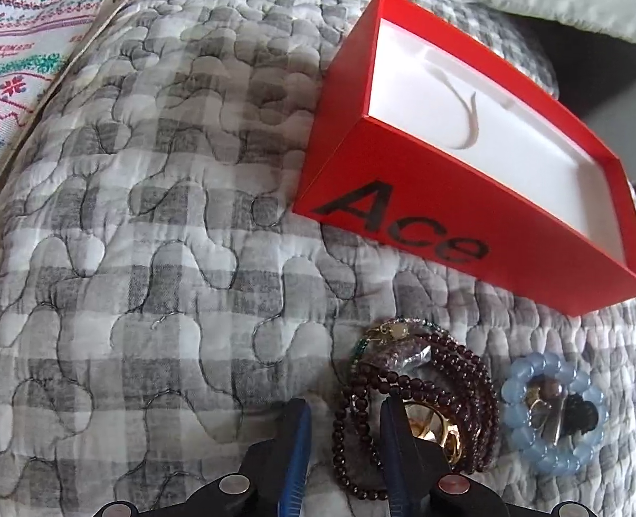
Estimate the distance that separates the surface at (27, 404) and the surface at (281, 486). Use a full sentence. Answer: The segment joining the surface at (27, 404) and the surface at (281, 486) has a length of 0.086 metres.
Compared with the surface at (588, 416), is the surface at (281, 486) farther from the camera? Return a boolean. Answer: False
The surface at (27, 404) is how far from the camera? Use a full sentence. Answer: The camera sees the surface at (27, 404) at a depth of 0.091 metres.
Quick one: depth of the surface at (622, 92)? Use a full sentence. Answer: The camera sees the surface at (622, 92) at a depth of 0.306 metres.
